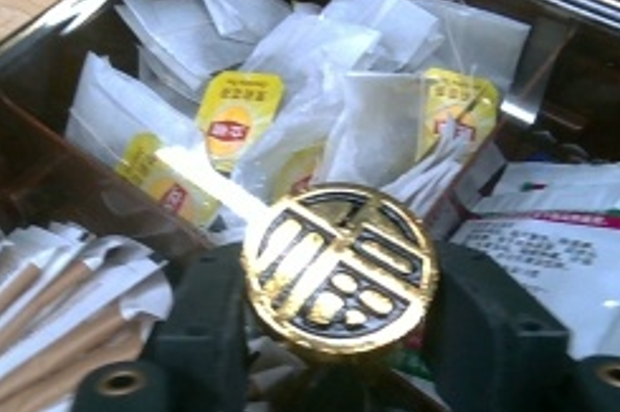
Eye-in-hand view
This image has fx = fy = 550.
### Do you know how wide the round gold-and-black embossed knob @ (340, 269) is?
Around 3.2 cm across.

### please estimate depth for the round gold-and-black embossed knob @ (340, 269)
Approximately 9.1 cm.

